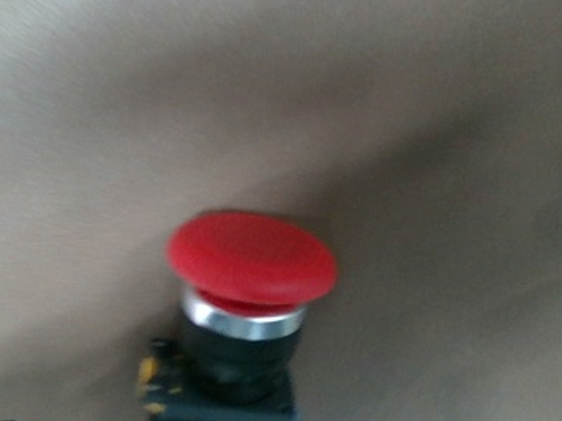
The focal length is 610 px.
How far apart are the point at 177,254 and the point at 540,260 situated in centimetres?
10.0

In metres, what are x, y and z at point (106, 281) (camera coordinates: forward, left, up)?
(0.157, 0.046, -0.019)

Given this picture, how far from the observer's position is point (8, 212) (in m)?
0.148

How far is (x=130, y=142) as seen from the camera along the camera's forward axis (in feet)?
0.483

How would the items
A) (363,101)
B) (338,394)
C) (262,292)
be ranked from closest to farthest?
(262,292) < (363,101) < (338,394)

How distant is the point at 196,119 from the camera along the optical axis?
0.148 metres

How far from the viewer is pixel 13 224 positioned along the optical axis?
0.149 meters

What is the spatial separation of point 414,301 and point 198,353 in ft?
0.207

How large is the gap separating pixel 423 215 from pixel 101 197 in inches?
3.28

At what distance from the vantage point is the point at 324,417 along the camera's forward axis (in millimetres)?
178

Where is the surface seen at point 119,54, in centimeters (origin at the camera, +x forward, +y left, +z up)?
(14.1, 3.8, 3.7)

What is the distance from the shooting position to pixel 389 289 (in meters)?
0.168

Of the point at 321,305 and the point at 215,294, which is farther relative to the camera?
the point at 321,305

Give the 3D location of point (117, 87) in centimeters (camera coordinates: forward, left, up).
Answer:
(14.3, 3.9, 2.9)

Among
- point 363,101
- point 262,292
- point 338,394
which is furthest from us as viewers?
point 338,394

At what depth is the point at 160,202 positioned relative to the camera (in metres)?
0.153

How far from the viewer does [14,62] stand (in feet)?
0.452

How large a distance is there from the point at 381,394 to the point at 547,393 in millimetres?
50

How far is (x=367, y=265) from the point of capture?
16.6 centimetres

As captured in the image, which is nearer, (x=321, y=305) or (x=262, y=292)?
(x=262, y=292)

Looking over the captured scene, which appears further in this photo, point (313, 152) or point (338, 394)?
point (338, 394)

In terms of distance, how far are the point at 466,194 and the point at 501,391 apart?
63 mm
